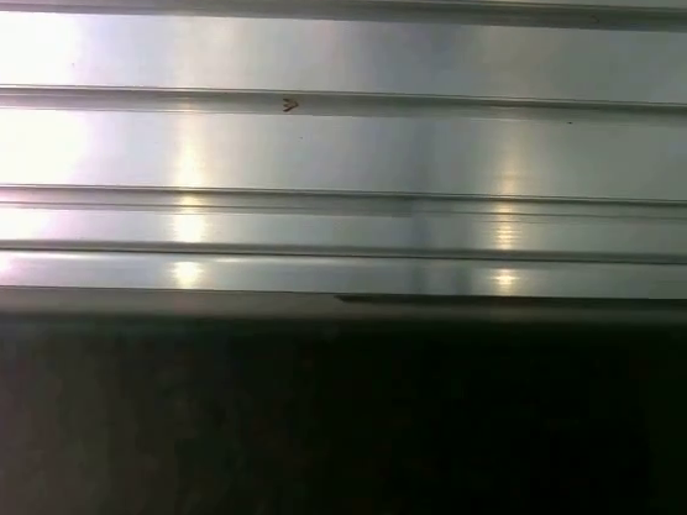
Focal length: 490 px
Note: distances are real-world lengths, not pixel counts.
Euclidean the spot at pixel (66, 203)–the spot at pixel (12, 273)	3.7cm
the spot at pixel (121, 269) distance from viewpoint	20.3cm
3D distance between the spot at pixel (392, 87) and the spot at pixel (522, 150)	6.1cm
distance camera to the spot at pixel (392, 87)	20.3cm
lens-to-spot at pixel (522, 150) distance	21.1cm
